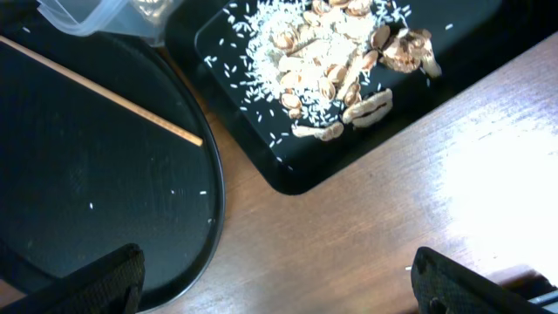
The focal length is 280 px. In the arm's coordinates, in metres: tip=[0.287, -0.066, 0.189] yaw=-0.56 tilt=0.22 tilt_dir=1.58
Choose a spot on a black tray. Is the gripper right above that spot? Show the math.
Black tray: at (500, 26)
Going straight down, the gripper lands at: (300, 144)
Gap right in the image ≈ 0.164 m
Gap up in the image ≈ 0.105 m
Image right, in the arm's axes = (cos(yaw), sin(yaw)) = (cos(-0.56), sin(-0.56)) = (0.847, -0.531)
Image up, in the arm's axes = (-sin(yaw), cos(yaw)) = (0.531, 0.847)
Move = gap right · image right + gap up · image up = 0.164 · (0.847, -0.531) + 0.105 · (0.531, 0.847) = (0.195, 0.002) m
Goal = tip + move = (0.287, -0.066) + (0.195, 0.002) = (0.482, -0.064) m
Distance to move = √(0.195² + 0.002²) = 0.195 m
Lined up (within 0.02 m)? 0.195 ≥ 0.02, so no
